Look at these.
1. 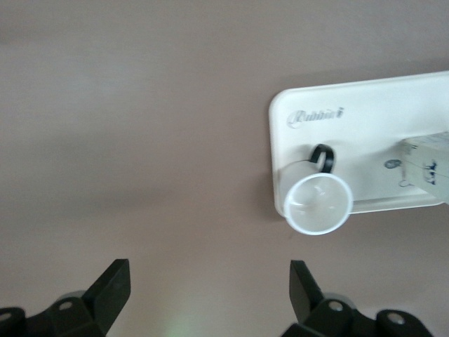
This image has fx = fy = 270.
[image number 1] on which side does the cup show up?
right

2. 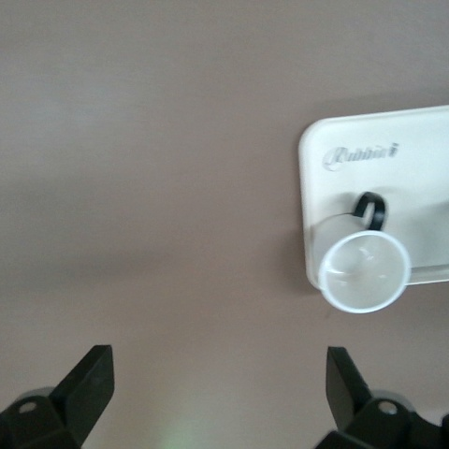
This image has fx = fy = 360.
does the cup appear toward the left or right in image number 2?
right

